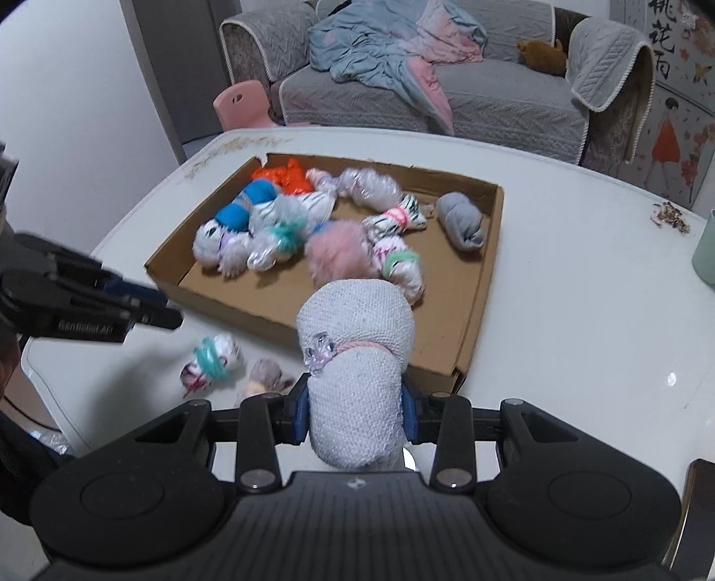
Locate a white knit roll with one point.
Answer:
[358, 358]

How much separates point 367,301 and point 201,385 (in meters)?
0.181

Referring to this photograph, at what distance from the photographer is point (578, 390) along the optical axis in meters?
0.219

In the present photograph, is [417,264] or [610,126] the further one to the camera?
[610,126]

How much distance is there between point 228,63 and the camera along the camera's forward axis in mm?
1074

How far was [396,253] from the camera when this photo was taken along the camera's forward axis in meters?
0.283

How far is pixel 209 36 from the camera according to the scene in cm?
136.6

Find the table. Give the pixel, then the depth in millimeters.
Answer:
[581, 335], 249 millimeters

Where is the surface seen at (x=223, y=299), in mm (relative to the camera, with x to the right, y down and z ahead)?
(-135, -4, 320)

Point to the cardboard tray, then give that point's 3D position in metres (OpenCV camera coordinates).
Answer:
(492, 224), at (0.123, -0.071, 0.275)

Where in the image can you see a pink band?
(380, 347)

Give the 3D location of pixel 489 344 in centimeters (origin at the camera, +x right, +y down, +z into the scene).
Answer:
(11.1, 3.4, 25.9)

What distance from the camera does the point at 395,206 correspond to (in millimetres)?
339

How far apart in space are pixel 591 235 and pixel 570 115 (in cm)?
81.8

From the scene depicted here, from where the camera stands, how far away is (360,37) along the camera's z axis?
102.1cm

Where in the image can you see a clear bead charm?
(318,353)

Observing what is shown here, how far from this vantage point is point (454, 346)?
10.22 inches

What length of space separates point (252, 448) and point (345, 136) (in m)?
0.562

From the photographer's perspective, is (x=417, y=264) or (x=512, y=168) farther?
(x=512, y=168)

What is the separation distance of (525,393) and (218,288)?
30.9 cm

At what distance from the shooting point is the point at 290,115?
1181 mm

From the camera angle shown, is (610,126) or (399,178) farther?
(610,126)

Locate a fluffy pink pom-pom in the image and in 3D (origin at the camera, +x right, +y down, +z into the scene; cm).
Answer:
(338,255), at (-1.4, -3.9, 27.0)
